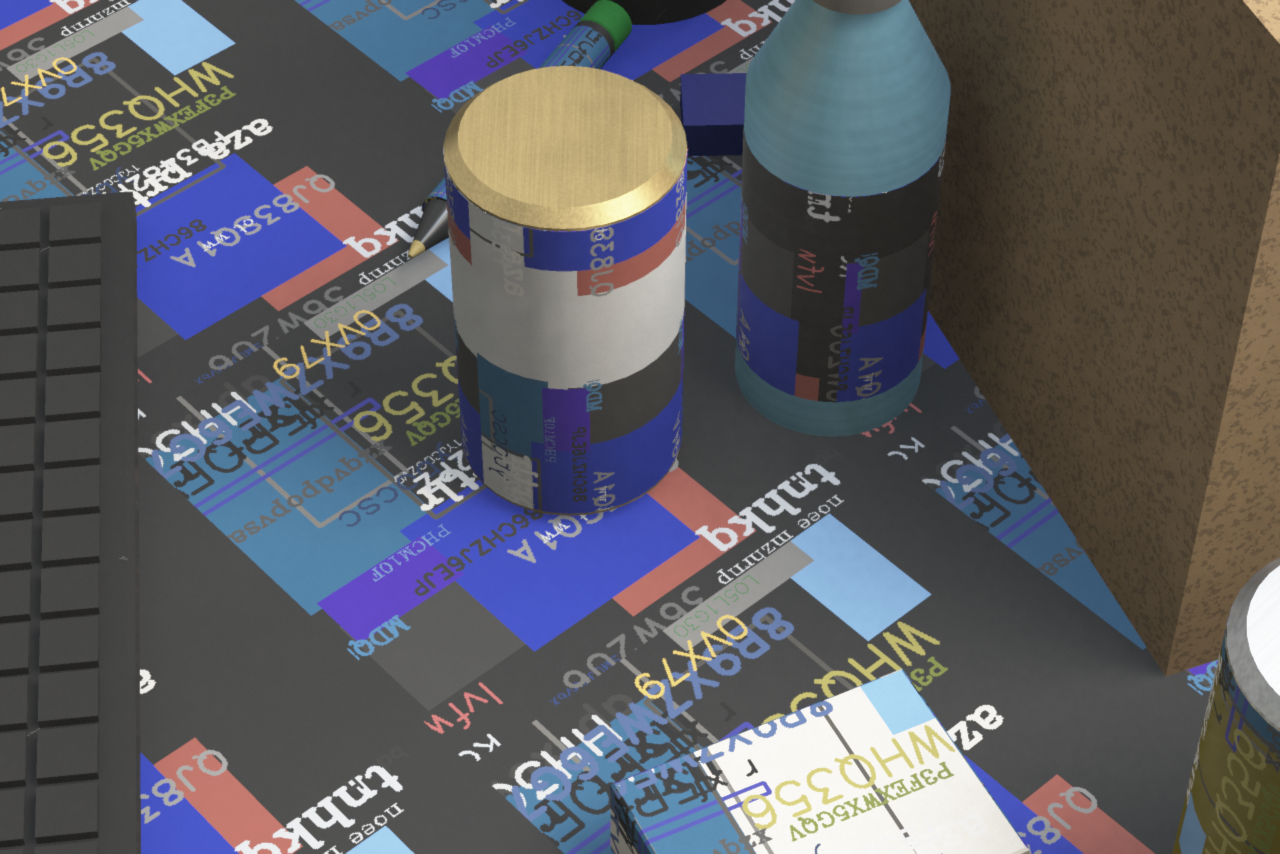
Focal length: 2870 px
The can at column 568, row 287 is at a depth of 77 centimetres.
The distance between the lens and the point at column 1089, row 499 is 82 centimetres.
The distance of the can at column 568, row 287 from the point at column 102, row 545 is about 16 centimetres.
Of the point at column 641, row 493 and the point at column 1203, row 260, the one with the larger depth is the point at column 641, row 493.
